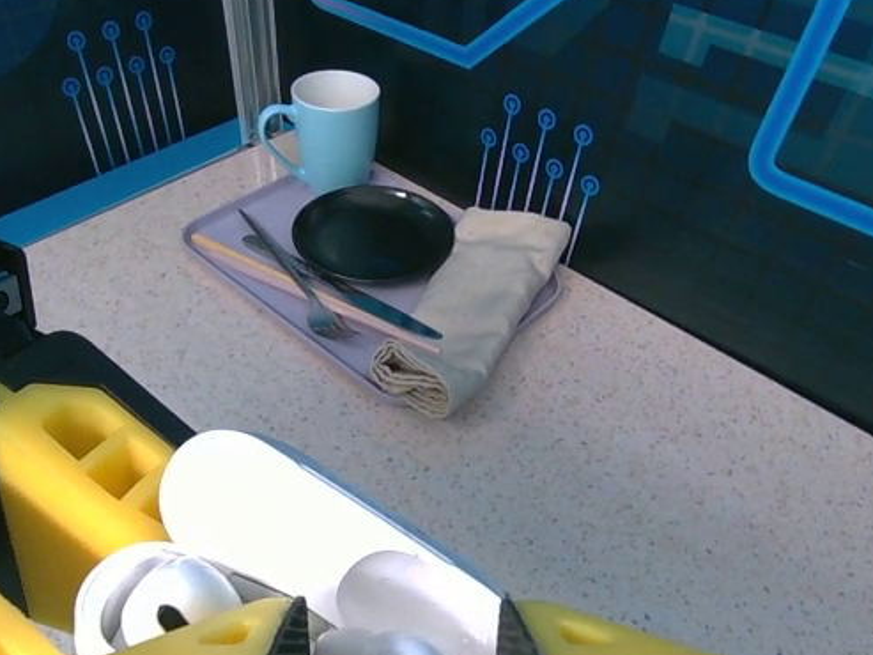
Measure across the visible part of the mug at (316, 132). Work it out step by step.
Physical size: about 11.2 cm
Opposite edges: (313, 189), (321, 71)
Size in pixels = sqrt((321 - 313)^2 + (189 - 71)^2) = 118 px
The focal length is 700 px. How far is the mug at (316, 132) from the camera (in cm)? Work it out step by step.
Distance = focal length * physical size / size in pixels = 700 * 11.2 / 118 = 66.4 cm
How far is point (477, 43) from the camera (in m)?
0.605
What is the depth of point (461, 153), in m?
0.682
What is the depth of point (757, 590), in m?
0.439
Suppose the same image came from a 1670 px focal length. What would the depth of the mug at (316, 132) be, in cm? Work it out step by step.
Distance = focal length * physical size / size in pixels = 1670 * 11.2 / 118 = 158.5 cm
